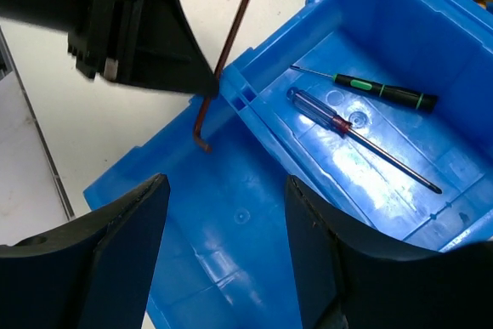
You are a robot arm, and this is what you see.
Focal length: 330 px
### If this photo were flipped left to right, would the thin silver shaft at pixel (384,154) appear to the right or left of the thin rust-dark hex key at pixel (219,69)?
left

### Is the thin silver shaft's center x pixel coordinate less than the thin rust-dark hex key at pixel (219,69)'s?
no

